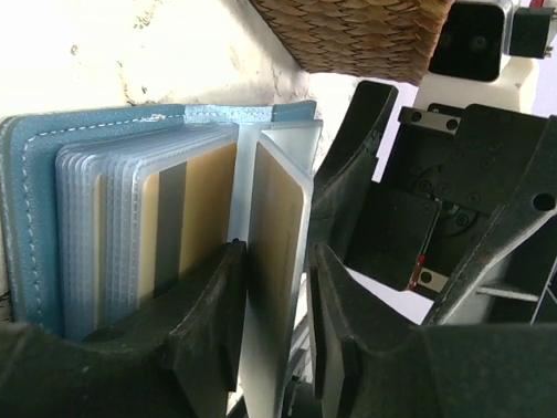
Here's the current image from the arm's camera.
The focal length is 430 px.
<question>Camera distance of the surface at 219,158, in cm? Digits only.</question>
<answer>12.2</answer>
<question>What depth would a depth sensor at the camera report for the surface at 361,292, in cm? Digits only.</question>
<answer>9.8</answer>
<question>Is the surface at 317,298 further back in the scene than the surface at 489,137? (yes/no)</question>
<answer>No</answer>
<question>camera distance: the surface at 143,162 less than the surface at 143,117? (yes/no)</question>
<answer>Yes</answer>
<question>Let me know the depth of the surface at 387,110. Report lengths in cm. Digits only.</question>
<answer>22.5</answer>
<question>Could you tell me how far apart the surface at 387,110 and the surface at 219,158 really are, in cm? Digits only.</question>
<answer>13.2</answer>
